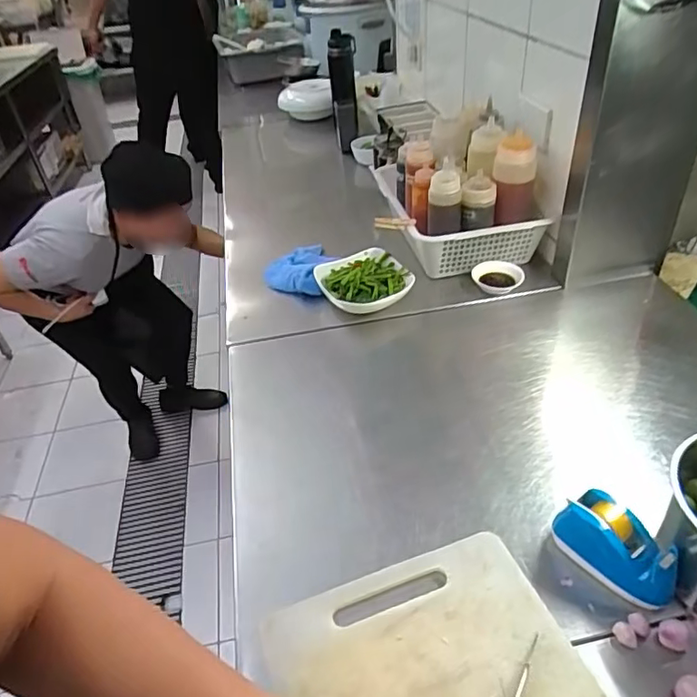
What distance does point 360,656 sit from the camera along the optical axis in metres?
0.50

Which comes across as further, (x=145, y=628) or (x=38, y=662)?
(x=145, y=628)

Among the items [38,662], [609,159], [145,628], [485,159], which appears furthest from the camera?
[485,159]

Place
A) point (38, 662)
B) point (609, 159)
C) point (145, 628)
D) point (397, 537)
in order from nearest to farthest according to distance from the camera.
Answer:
point (38, 662)
point (145, 628)
point (397, 537)
point (609, 159)

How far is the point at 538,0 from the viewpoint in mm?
997

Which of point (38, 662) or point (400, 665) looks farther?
point (400, 665)

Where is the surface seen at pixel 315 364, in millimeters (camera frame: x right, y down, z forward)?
(-52, 25, 857)

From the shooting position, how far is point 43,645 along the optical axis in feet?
1.11

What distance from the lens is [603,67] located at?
757 mm

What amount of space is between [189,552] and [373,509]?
3.749 feet

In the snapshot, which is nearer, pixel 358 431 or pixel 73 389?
pixel 358 431

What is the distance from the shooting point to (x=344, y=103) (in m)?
1.45

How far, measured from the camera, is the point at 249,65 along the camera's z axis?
2.18 meters

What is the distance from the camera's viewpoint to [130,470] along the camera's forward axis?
1867mm

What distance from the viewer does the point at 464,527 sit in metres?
0.61

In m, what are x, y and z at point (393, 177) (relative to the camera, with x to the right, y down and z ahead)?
(0.094, -0.357, 1.148)

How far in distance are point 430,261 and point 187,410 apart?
52.83 inches

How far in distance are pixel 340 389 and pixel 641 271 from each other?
56.5cm

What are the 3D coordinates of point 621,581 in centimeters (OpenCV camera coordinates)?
(26.0, 22.2, 52.4)

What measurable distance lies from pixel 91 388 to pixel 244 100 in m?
1.24

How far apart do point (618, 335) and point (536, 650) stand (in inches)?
20.04

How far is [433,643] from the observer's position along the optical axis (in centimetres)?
50.4

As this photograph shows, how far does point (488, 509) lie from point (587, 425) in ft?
0.61
